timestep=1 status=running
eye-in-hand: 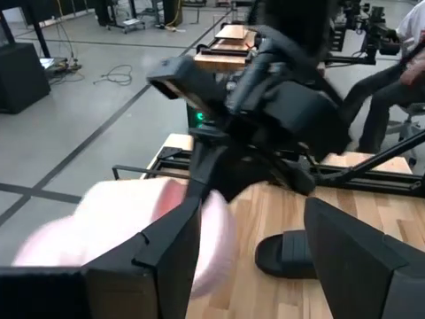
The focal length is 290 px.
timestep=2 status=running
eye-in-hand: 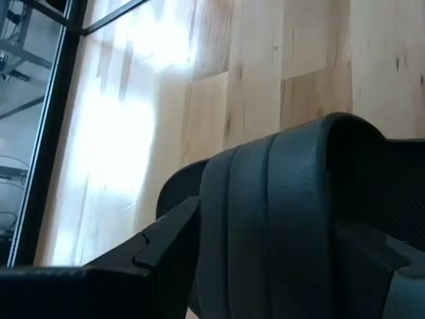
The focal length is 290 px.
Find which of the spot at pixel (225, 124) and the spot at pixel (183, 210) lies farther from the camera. spot at pixel (225, 124)
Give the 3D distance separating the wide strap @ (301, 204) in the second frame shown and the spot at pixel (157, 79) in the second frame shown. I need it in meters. 0.22
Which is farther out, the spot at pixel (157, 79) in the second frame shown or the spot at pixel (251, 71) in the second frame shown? spot at pixel (157, 79) in the second frame shown
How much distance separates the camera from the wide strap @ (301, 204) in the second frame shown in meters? 0.09
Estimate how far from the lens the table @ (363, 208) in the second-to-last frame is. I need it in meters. 0.70
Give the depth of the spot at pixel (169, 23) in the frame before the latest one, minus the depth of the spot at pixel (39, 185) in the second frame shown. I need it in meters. 5.55
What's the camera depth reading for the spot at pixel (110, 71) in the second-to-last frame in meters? 4.14
